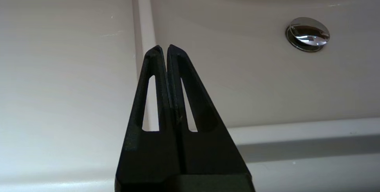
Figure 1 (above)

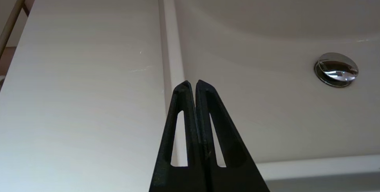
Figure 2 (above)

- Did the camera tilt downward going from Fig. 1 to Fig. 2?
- no
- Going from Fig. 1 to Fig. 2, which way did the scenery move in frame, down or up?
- down
